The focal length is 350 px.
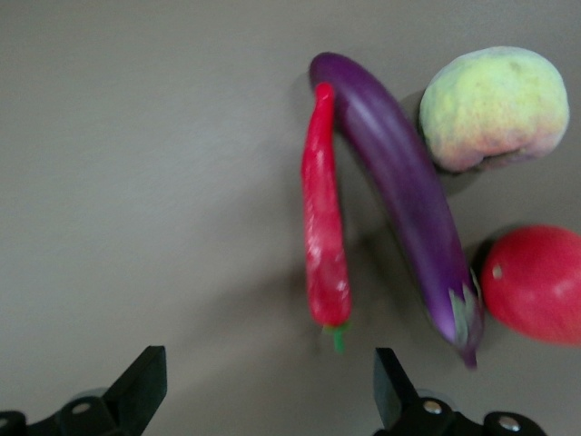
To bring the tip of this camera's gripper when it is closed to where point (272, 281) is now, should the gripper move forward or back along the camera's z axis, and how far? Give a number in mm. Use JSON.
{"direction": "forward", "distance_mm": 105}

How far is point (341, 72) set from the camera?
21.8 cm

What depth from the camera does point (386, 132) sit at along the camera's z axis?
216 mm

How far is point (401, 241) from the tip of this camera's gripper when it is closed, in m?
0.12

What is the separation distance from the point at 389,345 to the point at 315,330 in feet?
0.20

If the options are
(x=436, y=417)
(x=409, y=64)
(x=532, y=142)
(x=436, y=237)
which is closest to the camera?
(x=436, y=417)

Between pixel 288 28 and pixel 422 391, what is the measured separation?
0.981ft

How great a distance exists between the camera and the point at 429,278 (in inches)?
9.17

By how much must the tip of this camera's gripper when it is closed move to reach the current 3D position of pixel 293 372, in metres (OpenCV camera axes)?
(0.011, 0.058, 0.116)

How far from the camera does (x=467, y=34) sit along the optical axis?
0.25 meters

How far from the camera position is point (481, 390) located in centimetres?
29.0

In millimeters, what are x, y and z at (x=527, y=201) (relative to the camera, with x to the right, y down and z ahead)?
(180, -16, 268)

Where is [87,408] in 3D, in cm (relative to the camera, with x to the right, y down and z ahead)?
(-6.0, 5.5, 10.2)

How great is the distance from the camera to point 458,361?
11.27 inches

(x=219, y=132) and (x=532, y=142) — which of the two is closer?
(x=532, y=142)

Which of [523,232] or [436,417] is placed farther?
[523,232]

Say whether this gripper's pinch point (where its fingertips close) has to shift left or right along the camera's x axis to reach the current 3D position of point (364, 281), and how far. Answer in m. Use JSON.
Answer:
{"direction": "right", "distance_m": 0.065}

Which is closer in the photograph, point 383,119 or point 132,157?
point 383,119

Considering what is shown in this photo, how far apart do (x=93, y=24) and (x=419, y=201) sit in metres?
0.25

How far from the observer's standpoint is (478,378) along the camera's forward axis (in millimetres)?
289

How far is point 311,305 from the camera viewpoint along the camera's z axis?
25.5 centimetres

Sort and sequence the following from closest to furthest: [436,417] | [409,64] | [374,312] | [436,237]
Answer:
1. [436,417]
2. [436,237]
3. [409,64]
4. [374,312]

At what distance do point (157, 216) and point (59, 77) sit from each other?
4.56 inches

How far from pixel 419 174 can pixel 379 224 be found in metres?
0.06

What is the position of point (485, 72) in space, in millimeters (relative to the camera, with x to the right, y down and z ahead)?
(106, -83, 193)

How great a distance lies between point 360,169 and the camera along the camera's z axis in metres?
0.26

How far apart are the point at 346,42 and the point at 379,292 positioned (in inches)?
7.33
